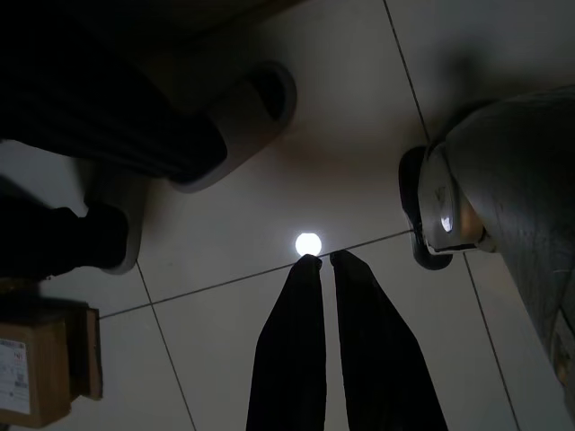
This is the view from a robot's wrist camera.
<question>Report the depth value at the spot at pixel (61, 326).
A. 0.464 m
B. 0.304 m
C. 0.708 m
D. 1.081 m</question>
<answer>C. 0.708 m</answer>
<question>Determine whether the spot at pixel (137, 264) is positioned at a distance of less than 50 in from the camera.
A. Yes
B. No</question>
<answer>A. Yes</answer>
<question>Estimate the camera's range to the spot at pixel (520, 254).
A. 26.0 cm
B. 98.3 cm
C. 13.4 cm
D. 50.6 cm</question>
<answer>C. 13.4 cm</answer>
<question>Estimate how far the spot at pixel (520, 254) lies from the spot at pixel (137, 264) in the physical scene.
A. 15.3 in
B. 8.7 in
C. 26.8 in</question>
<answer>C. 26.8 in</answer>
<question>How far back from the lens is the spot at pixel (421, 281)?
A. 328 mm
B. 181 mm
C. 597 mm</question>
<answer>C. 597 mm</answer>
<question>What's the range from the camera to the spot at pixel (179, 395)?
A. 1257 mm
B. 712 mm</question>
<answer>B. 712 mm</answer>
